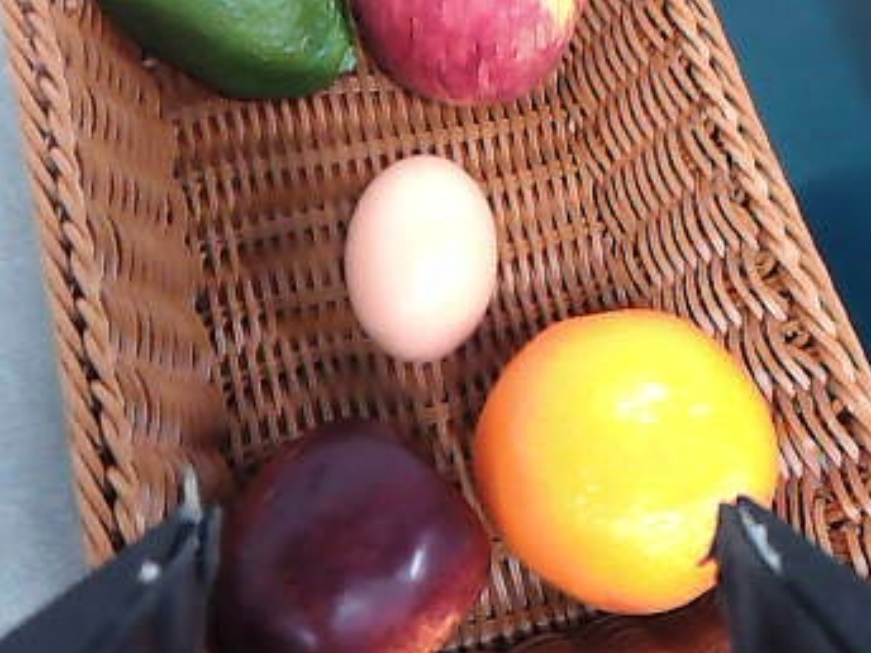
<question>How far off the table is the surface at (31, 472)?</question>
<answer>around 0.000 m</answer>
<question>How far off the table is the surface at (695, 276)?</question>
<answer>around 0.036 m</answer>
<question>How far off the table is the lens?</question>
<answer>around 0.337 m</answer>
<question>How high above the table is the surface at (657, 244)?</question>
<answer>around 0.028 m</answer>
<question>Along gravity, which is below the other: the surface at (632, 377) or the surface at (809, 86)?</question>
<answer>the surface at (809, 86)</answer>
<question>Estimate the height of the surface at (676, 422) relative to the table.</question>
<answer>around 0.074 m</answer>
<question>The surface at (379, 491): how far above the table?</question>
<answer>around 0.071 m</answer>
